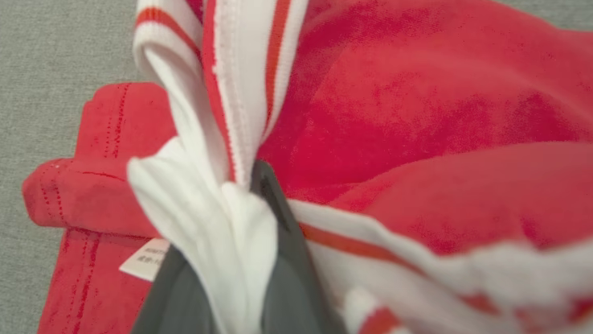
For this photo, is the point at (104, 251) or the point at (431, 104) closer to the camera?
the point at (431, 104)
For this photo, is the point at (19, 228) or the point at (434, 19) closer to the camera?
the point at (434, 19)
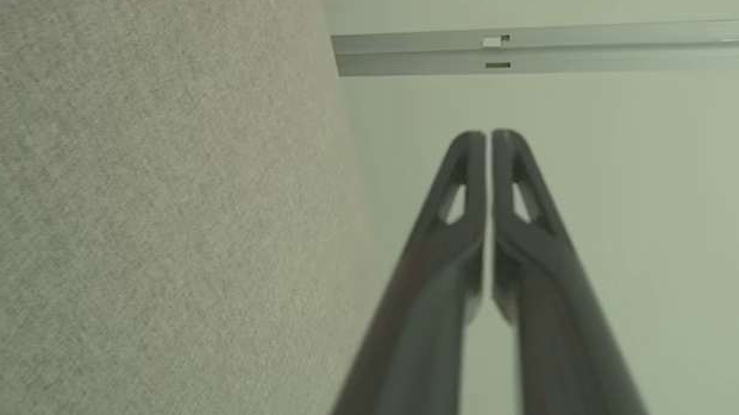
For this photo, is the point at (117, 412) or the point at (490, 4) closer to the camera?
the point at (117, 412)
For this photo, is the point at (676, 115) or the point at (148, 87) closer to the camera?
the point at (148, 87)
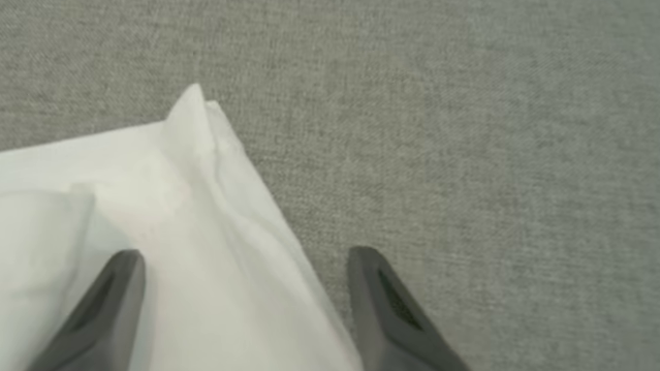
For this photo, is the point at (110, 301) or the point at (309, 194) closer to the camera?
the point at (110, 301)
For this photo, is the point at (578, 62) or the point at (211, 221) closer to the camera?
the point at (211, 221)
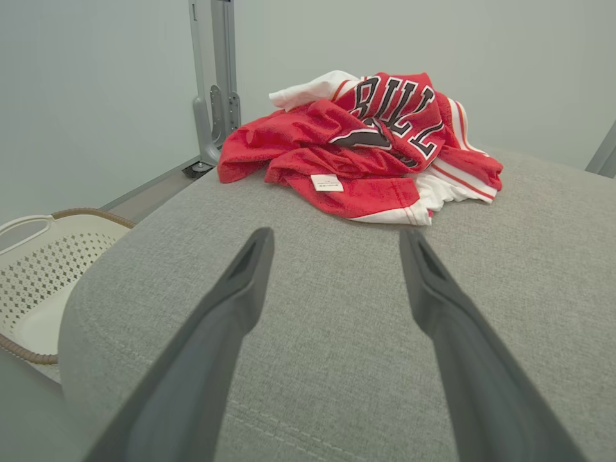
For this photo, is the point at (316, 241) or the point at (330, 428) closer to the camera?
the point at (330, 428)
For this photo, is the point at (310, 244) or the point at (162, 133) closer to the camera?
the point at (310, 244)
